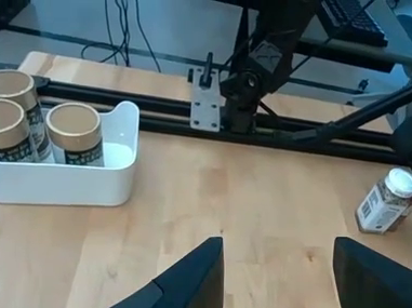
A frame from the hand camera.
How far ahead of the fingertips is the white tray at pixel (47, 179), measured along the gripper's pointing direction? 30.1cm
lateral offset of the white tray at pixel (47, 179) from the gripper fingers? left: 24.8cm
